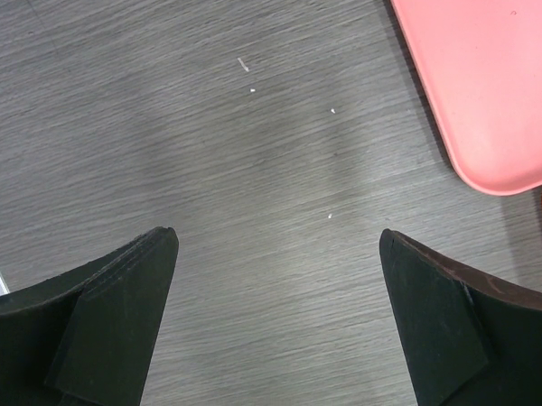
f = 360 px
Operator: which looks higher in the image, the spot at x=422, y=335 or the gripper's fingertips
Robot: The gripper's fingertips are higher in the image.
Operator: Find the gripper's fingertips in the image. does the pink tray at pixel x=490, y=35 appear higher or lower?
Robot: The pink tray at pixel x=490, y=35 is higher in the image.
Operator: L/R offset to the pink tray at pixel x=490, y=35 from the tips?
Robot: That's 13.0 cm right.
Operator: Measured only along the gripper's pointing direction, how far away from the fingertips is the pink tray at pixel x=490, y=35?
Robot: Roughly 12.9 cm ahead of the tips.
